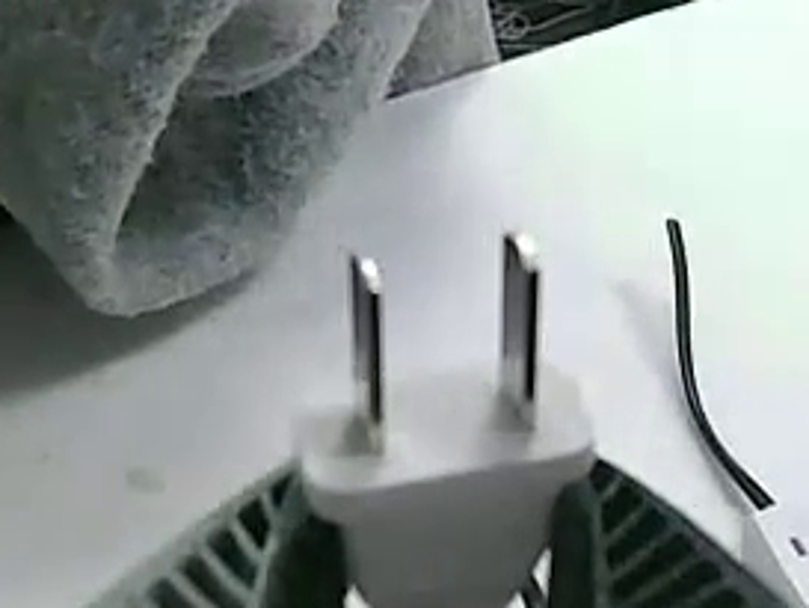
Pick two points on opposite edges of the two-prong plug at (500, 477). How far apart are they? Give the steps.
Real span ~ 2.3 cm
Endpoints: (343, 528), (591, 448)
Span in pixels = sqrt((591 - 343)**2 + (528 - 448)**2) = 261 px
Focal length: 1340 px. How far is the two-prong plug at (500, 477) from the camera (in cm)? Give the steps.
Depth = focal length * real span / span in pixels = 1340 * 2.3 / 261 = 11.8 cm
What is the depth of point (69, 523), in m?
0.332
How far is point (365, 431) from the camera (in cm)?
11.9
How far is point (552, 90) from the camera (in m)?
0.523
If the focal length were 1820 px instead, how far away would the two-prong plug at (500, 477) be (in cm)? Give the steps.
Depth = focal length * real span / span in pixels = 1820 * 2.3 / 261 = 16.0 cm
